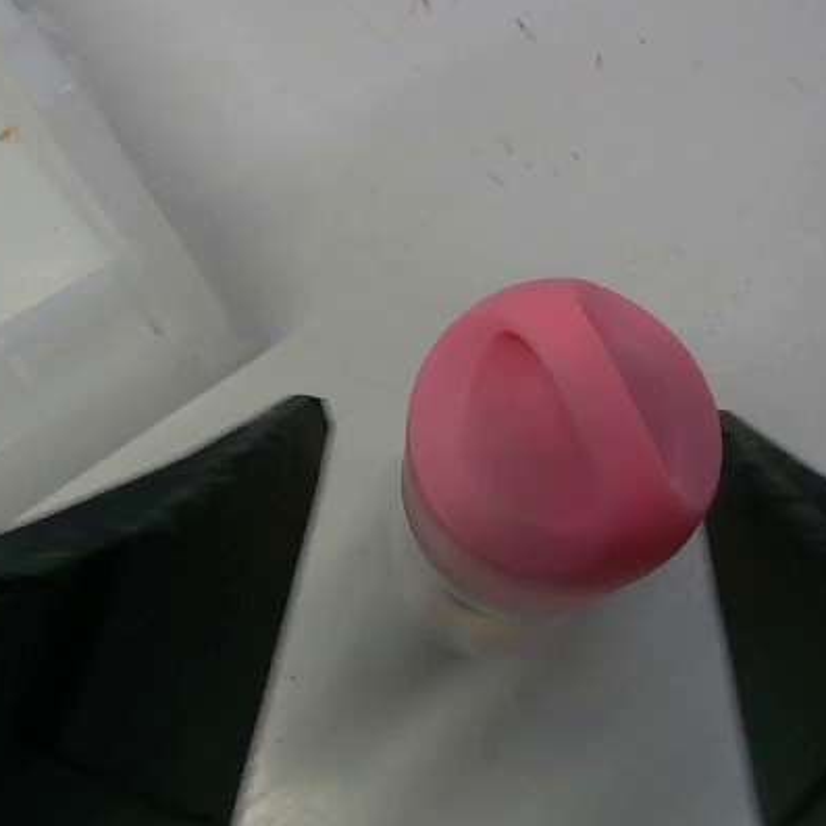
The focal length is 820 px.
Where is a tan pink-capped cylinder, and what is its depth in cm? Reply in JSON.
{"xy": [562, 452], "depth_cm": 9.3}
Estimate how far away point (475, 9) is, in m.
0.289
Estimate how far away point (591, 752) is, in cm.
19.8
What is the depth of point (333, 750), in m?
0.191
